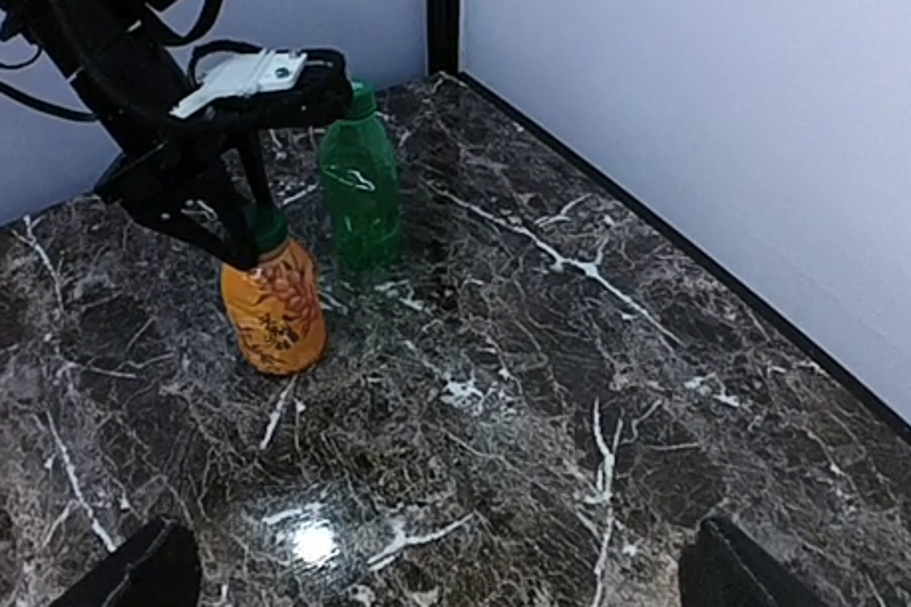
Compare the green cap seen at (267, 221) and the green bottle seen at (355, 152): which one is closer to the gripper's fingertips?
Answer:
the green cap
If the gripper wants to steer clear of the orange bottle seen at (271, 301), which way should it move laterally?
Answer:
right
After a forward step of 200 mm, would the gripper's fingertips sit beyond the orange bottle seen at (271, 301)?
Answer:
no
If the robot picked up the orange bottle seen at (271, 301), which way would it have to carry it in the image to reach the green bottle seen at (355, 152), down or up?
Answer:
up
